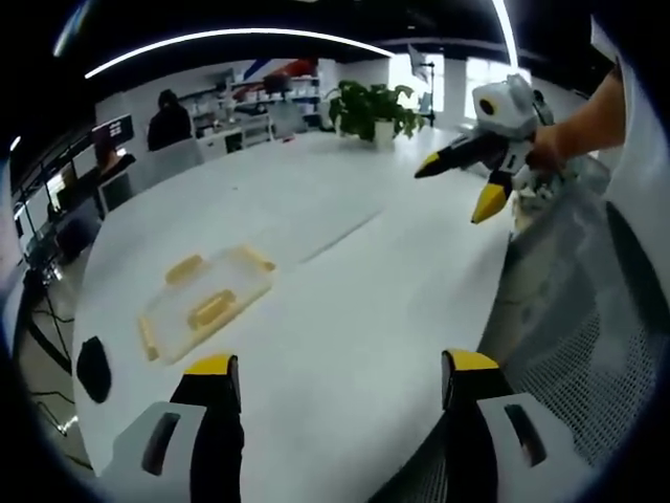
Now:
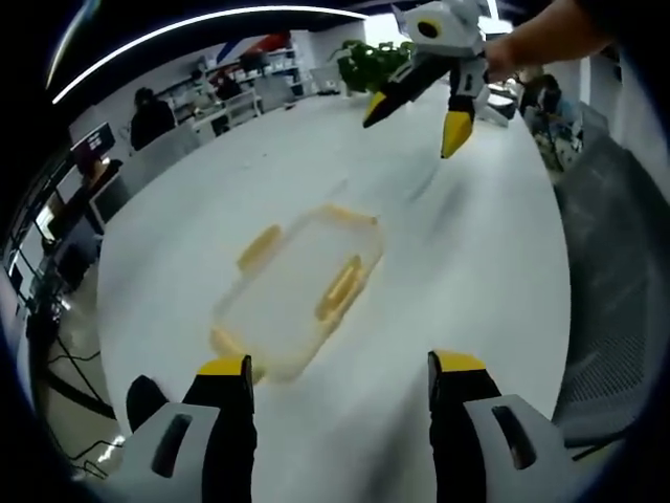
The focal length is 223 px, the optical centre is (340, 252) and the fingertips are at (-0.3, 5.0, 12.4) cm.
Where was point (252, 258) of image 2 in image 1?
[179, 275]
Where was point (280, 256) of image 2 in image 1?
[202, 278]
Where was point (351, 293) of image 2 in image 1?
[223, 317]
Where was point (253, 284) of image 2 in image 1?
[180, 294]
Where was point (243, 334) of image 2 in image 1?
[157, 328]
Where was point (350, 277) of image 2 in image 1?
[220, 304]
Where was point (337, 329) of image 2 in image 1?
[207, 340]
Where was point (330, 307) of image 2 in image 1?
[200, 322]
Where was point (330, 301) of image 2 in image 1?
[200, 317]
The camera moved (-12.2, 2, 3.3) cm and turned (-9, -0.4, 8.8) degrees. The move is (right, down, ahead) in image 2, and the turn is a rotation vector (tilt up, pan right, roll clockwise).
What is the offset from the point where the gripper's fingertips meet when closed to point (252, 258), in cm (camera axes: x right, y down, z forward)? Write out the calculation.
Match in image 1: (179, 275)
Lens distortion: too large to triangulate
Depth ≈ 20.3 cm
Right of the camera ≈ -8.5 cm
Down from the camera ≈ 0.6 cm
Offset = (right, down, depth) - fingertips = (-8.5, 0.6, 20.3) - (-0.3, 5.0, 12.4) = (-8.2, -4.4, 7.9) cm
Is that point where the fingertips would close? no
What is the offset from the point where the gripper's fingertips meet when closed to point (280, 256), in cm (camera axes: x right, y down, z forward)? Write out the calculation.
Match in image 1: (202, 278)
Lens distortion: too large to triangulate
Depth ≈ 23.3 cm
Right of the camera ≈ -6.5 cm
Down from the camera ≈ 0.4 cm
Offset = (right, down, depth) - fingertips = (-6.5, 0.4, 23.3) - (-0.3, 5.0, 12.4) = (-6.2, -4.6, 10.9) cm
Is that point where the fingertips would close? no
